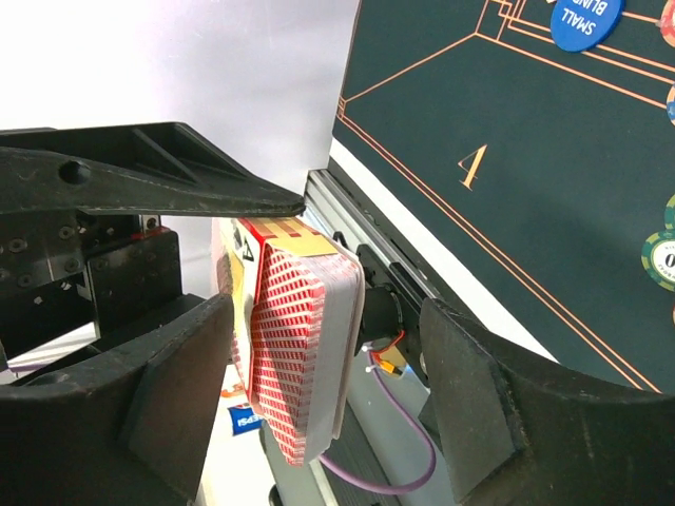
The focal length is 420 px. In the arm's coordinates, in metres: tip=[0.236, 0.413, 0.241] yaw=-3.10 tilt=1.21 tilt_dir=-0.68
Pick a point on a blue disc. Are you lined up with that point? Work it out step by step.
Blue disc: at (582, 23)
Spot straight below the gripper: (327, 303)
Error right in the picture: about -0.067 m, ignoring height (the point only appears right of the landing spot because of the viewpoint)
Error up in the picture: about 0.145 m
Picture right, in the arm's axes = (cos(yaw), sin(yaw)) = (cos(-3.10), sin(-3.10)) = (-0.999, -0.042)
Picture up, in the arm's axes = (-sin(yaw), cos(yaw)) = (0.042, -0.999)
Move = error right * picture right + error up * picture up = -0.067 * (-0.999, -0.042) + 0.145 * (0.042, -0.999) = (0.073, -0.142) m
New position = tip + move = (0.236, 0.413) + (0.073, -0.142) = (0.309, 0.271) m
Length of the move = sqrt(0.073^2 + (-0.142)^2) = 0.160 m
Lined up (within 0.02 m)? 0.160 >= 0.02, so no
